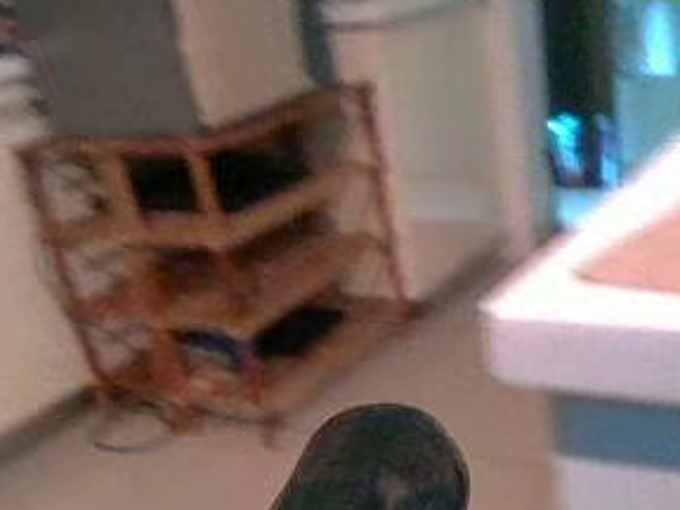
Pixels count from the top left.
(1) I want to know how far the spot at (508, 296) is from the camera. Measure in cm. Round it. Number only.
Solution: 40
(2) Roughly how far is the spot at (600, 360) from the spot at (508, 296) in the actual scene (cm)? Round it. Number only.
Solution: 6
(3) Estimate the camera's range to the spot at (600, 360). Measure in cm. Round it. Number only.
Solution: 36
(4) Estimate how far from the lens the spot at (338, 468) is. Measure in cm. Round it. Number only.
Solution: 8
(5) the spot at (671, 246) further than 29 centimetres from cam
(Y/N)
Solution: Y
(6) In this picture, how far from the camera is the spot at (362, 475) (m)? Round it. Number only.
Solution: 0.08
